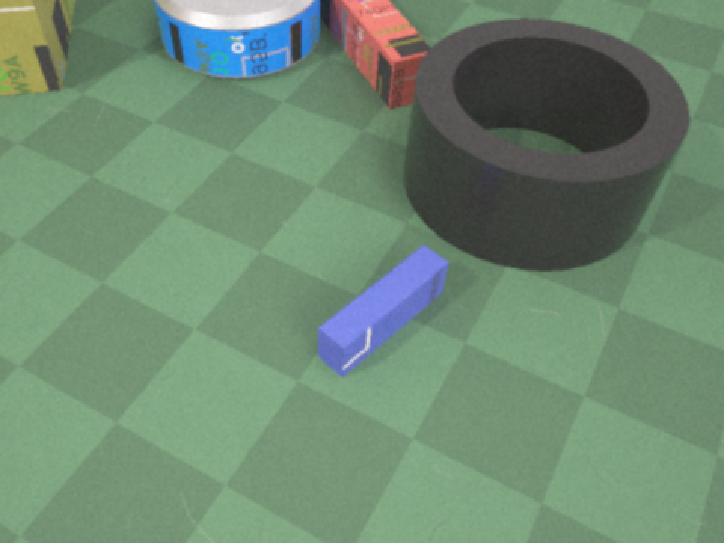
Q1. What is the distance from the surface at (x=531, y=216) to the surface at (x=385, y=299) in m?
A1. About 0.064 m

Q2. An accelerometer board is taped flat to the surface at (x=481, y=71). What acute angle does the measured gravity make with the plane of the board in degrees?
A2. About 0°

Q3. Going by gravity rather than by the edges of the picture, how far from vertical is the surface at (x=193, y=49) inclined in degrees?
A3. About 0°

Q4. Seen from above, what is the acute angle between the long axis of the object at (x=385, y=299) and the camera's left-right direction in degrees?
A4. About 46°

